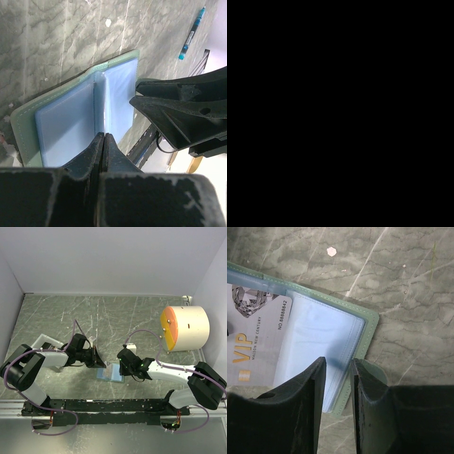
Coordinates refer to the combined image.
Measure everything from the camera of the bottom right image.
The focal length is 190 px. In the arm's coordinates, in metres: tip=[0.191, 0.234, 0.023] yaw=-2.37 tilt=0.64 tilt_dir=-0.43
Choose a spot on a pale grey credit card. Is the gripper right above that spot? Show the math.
Pale grey credit card: pixel (246, 340)
Going straight down, the gripper lands at: (342, 357)
Error right in the image ≈ -0.074 m
Error up in the image ≈ 0.015 m
Image right, in the arm's axes = (cos(yaw), sin(yaw)) = (cos(-2.37), sin(-2.37)) = (-0.717, -0.697)
Image up, in the arm's axes = (-sin(yaw), cos(yaw)) = (0.697, -0.717)
Move = error right · image right + error up · image up = -0.074 · (-0.717, -0.697) + 0.015 · (0.697, -0.717) = (0.064, 0.041) m
Goal = tip + move = (0.191, 0.234) + (0.064, 0.041) = (0.255, 0.275) m
Distance to move = √(0.064² + 0.041²) = 0.076 m
Lined up (within 0.02 m)? 0.076 ≥ 0.02, so no
